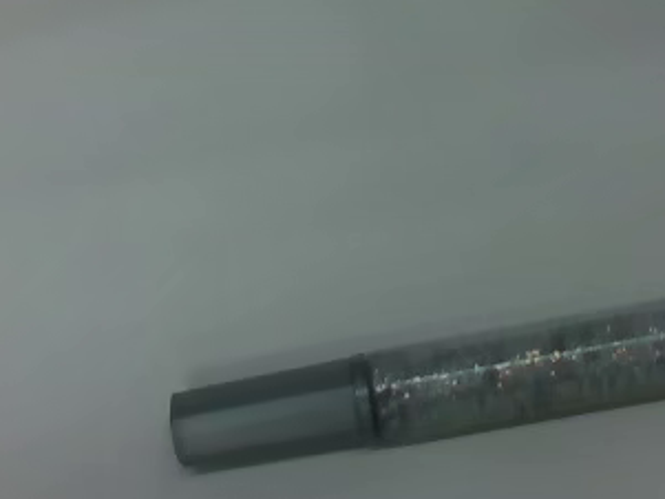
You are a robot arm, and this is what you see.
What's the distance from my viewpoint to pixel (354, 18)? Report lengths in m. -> 0.254
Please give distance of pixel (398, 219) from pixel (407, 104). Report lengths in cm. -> 2.4
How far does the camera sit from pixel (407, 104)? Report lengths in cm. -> 24.4
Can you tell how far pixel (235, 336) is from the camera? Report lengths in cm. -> 22.9
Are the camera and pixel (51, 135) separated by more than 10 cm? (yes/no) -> Yes
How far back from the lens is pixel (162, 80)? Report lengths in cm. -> 25.4
